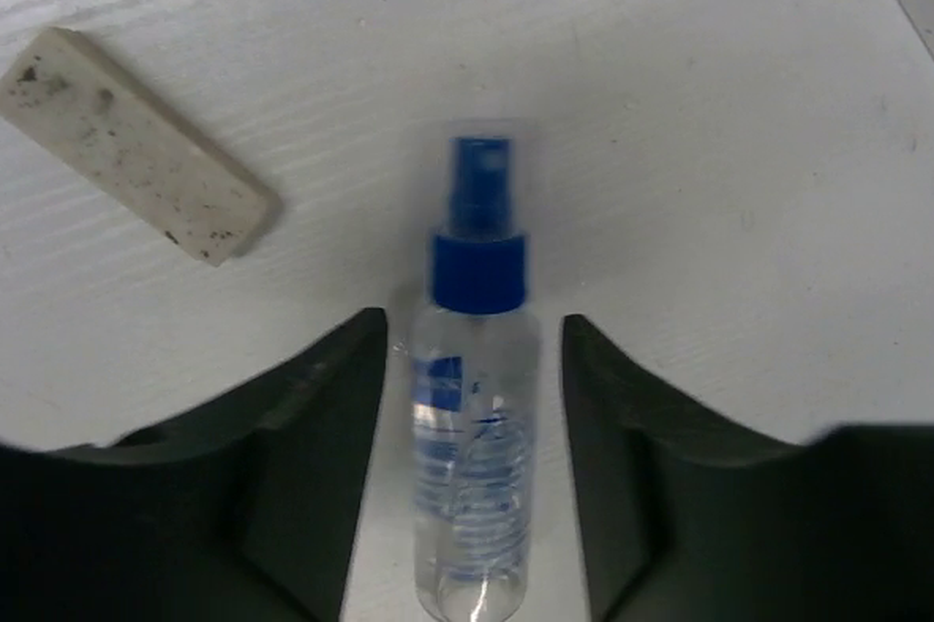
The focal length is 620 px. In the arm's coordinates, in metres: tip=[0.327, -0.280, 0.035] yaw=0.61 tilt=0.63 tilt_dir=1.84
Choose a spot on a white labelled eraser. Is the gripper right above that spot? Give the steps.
White labelled eraser: at (65, 93)
Going straight down, the gripper lands at: (469, 323)
Offset right in the picture ≈ -0.080 m
Offset up in the picture ≈ 0.055 m
Picture right, in the arm's axes = (cos(yaw), sin(yaw)) = (cos(0.61), sin(0.61)) = (0.820, 0.573)
Picture up, in the arm's axes = (-sin(yaw), cos(yaw)) = (-0.573, 0.820)
Move = offset right × picture right + offset up × picture up = -0.080 × (0.820, 0.573) + 0.055 × (-0.573, 0.820) = (-0.097, -0.001) m
New position = tip + move = (0.327, -0.280) + (-0.097, -0.001) = (0.230, -0.281) m
Distance to move = √((-0.097)² + (-0.001)²) = 0.097 m
Lined up (within 0.02 m)? 0.097 ≥ 0.02, so no
